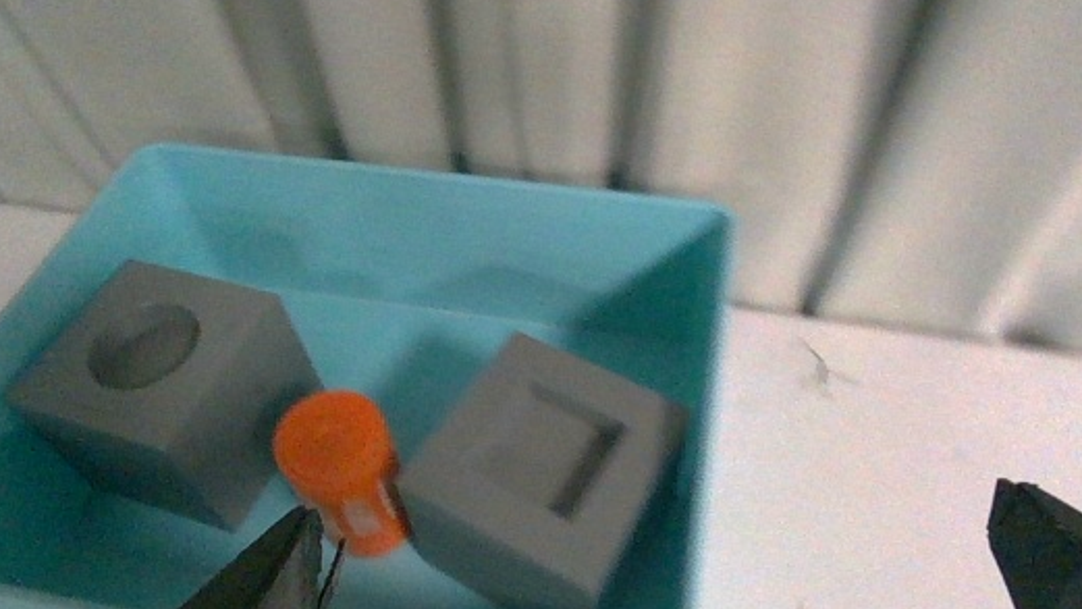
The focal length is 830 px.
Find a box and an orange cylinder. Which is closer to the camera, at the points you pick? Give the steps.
Box: pixel (401, 271), depth: about 46.9 cm
Orange cylinder: pixel (333, 441), depth: about 34.0 cm
Comparison: 34.0 < 46.9
Closer: orange cylinder
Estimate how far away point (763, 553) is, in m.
0.394
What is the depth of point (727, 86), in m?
0.358
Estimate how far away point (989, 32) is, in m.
0.306
